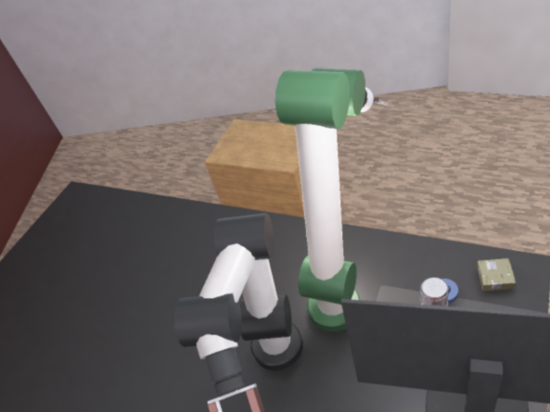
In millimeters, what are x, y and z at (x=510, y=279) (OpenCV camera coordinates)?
(614, 191, 1333)

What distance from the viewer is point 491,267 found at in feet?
4.498

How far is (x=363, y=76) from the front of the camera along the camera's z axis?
1.304m

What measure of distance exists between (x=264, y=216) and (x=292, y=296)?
0.424 meters

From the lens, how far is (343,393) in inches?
49.02

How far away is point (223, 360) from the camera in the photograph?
1.026 metres

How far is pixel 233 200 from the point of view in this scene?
2.558 meters

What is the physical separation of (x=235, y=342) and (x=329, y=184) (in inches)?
15.16

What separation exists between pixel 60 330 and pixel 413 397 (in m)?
1.032

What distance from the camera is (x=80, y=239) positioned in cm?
183.7

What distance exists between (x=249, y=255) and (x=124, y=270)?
717mm

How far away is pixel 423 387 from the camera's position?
3.539 ft

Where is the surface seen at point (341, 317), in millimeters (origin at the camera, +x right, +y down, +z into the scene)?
(175, 291, 1355)

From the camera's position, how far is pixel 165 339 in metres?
1.469

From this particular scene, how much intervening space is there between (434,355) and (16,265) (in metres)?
1.451

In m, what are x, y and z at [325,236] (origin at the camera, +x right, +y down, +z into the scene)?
(0.115, 0.070, 1.198)

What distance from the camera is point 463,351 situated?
0.939 m
